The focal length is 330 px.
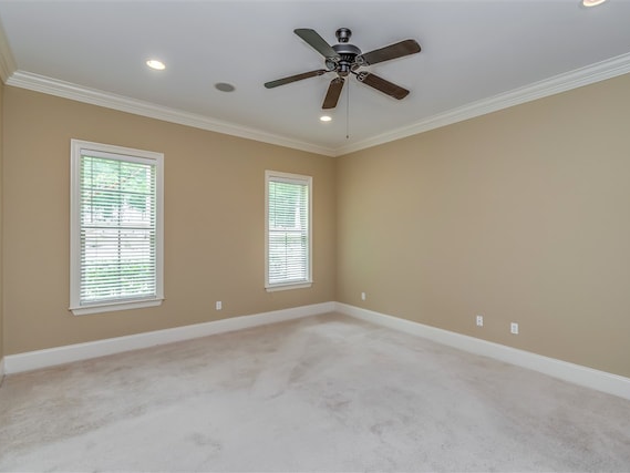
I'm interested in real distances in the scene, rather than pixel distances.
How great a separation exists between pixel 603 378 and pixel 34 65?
5893mm

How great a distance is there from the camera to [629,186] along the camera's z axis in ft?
9.05

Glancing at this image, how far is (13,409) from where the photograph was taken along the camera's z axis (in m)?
2.67

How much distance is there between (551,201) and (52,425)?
182 inches

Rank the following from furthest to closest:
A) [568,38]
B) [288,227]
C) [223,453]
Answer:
[288,227] > [568,38] > [223,453]

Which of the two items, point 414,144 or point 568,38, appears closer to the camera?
point 568,38

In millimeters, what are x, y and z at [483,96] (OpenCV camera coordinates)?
(1864, -1543, 3612)

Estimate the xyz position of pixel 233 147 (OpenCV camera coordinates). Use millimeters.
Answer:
(-1172, -1276, 4835)

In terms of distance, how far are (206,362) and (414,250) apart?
9.77 feet

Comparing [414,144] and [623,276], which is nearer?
[623,276]

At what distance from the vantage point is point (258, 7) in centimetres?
227

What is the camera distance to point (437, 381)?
10.2 feet

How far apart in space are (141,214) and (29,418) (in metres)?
2.23

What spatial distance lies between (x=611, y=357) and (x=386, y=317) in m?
2.65

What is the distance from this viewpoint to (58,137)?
141 inches

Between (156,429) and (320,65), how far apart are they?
10.6ft

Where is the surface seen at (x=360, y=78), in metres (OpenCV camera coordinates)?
(0.35, -1.20, 2.51)

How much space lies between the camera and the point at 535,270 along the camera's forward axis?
11.0ft

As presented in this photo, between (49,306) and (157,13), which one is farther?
(49,306)

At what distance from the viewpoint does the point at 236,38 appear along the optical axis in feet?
8.69

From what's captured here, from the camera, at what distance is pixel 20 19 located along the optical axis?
2.50 meters

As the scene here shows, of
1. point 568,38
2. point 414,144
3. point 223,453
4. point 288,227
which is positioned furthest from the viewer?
point 288,227

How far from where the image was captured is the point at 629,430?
7.50 feet
